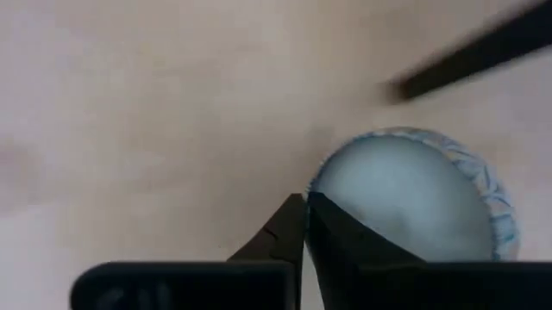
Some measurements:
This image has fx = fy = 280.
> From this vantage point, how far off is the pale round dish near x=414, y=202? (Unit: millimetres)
120
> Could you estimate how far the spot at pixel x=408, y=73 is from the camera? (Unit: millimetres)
127
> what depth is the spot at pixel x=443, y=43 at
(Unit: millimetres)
128
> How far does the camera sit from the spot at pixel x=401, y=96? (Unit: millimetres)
127
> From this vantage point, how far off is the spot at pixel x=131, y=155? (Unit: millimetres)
123
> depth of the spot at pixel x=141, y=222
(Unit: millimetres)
124
